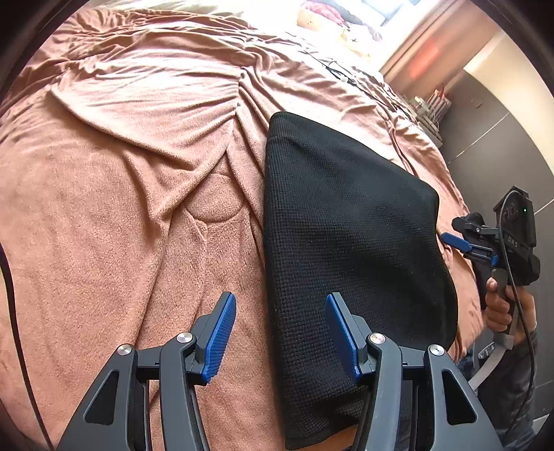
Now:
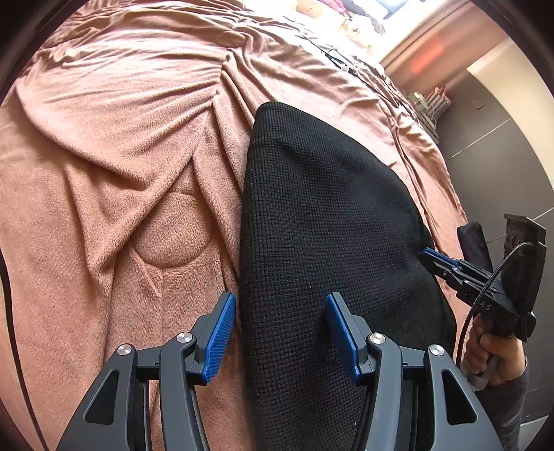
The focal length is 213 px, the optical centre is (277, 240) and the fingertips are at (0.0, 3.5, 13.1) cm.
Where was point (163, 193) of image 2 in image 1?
[207, 172]
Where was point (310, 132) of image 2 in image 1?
[315, 135]
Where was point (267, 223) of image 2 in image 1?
[283, 198]
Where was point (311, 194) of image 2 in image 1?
[319, 180]
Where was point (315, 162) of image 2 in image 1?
[321, 157]
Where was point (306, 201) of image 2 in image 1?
[315, 185]
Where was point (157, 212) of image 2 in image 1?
[203, 185]
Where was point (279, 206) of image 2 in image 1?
[293, 187]
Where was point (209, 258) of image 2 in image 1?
[242, 217]
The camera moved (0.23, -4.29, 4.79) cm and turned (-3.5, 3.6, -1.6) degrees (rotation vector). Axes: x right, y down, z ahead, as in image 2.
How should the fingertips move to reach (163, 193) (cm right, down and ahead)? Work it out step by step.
Same point in image 1: (207, 172)
Lens distortion: large, but it has little effect on this depth
With the camera's turn undone = (207, 172) rotated by (3.5, -3.6, 1.6) degrees = (192, 153)
Parallax in y = 153 − 193 = -40 px
Pixels from centre = 153 − 240 = -87 px
Depth = (focal length × move down − pixels from centre × move ahead) ÷ parallax = (213 × (-4.29) − (-87) × 4.79) ÷ (-40) = (-913.77 − (-416.73)) ÷ (-40) = -497.04 ÷ (-40) = 12.4 cm
Right of the camera ≈ -7.6 cm
Down from the camera ≈ -3.1 cm
Offset = (right, down, depth) − fingertips = (-7.6, -3.1, 12.4) − (0.0, 3.5, 13.1) = (-7.6, -6.6, -0.7) cm
Would the fingertips close on that exact spot? no
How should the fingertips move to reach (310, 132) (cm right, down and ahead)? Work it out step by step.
Same point in image 1: (315, 135)
Lens distortion: too large to triangulate
Estimated depth ≈ 17.9 cm
Right of the camera ≈ 3.0 cm
Down from the camera ≈ -10.0 cm
Offset = (right, down, depth) − fingertips = (3.0, -10.0, 17.9) − (0.0, 3.5, 13.1) = (3.0, -13.5, 4.8) cm
Would the fingertips close on that exact spot? no
